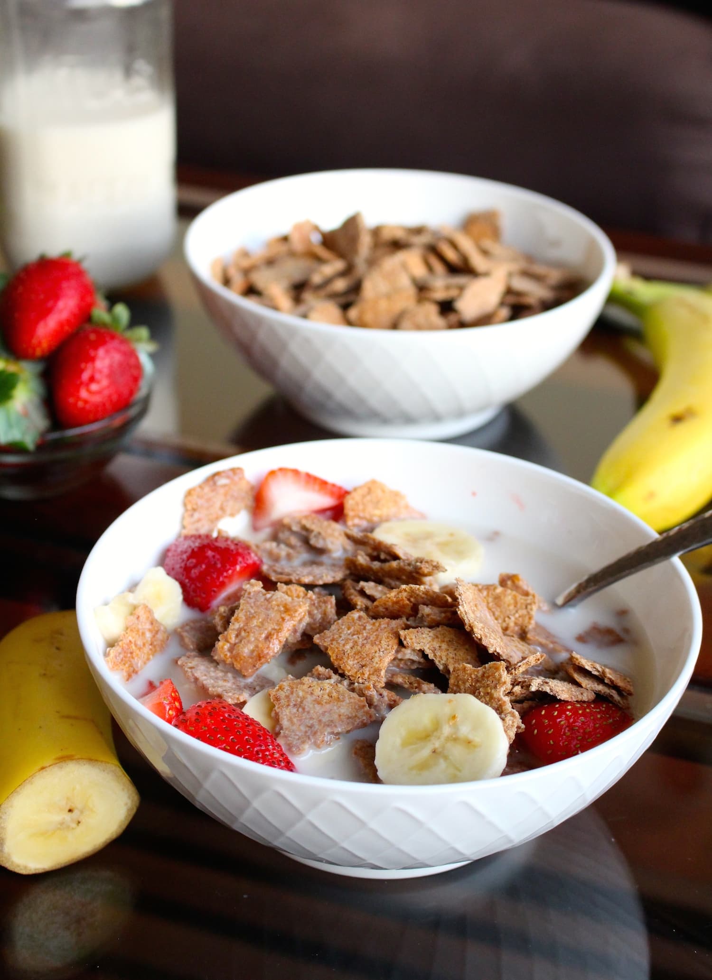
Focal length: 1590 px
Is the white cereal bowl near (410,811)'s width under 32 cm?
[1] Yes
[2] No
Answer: [1] Yes
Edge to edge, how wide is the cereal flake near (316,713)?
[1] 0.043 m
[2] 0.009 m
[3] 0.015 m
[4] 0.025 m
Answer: [4] 0.025 m
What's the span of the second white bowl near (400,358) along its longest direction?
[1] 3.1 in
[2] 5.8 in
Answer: [2] 5.8 in
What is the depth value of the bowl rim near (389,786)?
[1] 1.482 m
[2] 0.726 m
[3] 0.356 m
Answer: [3] 0.356 m
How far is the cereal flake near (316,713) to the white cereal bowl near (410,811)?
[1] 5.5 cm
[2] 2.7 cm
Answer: [1] 5.5 cm
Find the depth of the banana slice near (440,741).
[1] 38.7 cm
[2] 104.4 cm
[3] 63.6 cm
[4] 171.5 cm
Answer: [1] 38.7 cm
